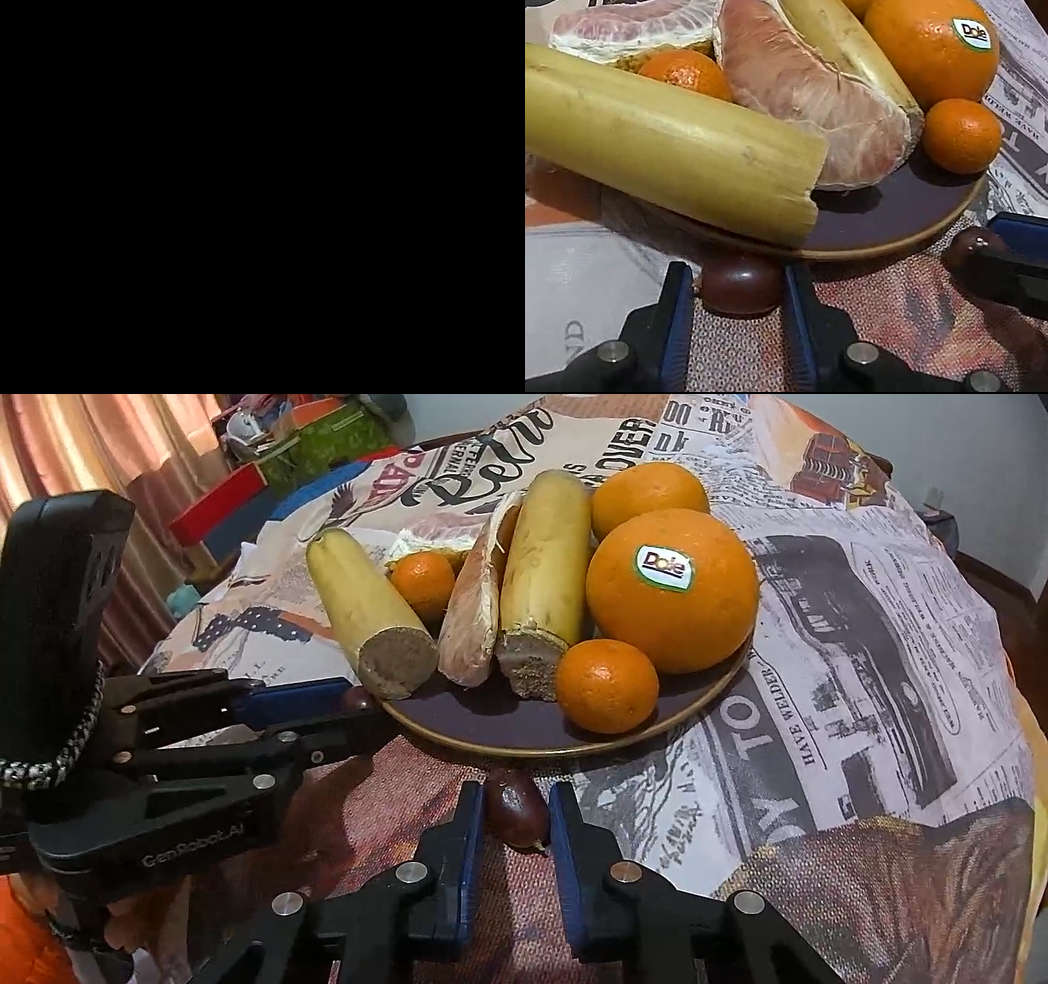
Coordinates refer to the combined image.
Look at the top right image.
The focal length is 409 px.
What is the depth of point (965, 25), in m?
0.142
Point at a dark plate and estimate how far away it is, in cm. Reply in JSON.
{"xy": [877, 228], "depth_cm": 13.3}
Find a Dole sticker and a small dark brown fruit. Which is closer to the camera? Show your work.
Dole sticker: pixel (973, 35), depth ≈ 14.1 cm
Small dark brown fruit: pixel (739, 284), depth ≈ 11.4 cm
Compare the depths: 11.4 < 14.1
Answer: small dark brown fruit
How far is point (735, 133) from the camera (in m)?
0.102
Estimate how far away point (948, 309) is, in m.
0.122
